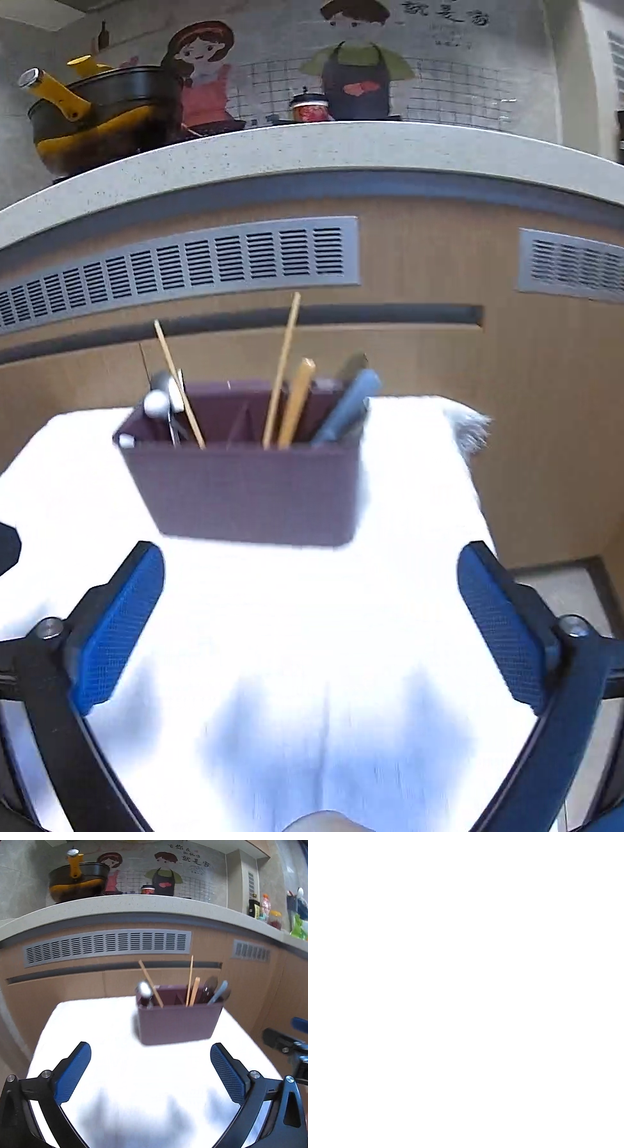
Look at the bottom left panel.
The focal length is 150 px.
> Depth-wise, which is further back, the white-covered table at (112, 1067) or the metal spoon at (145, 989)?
The metal spoon
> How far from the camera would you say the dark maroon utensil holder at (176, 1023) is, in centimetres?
Approx. 28.3cm
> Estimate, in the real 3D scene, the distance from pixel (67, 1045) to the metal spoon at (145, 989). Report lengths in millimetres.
Approx. 225mm
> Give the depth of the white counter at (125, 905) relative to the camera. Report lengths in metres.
Approx. 0.346m
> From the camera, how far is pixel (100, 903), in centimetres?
Approx. 32.7cm
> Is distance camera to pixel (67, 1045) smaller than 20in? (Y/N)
Y
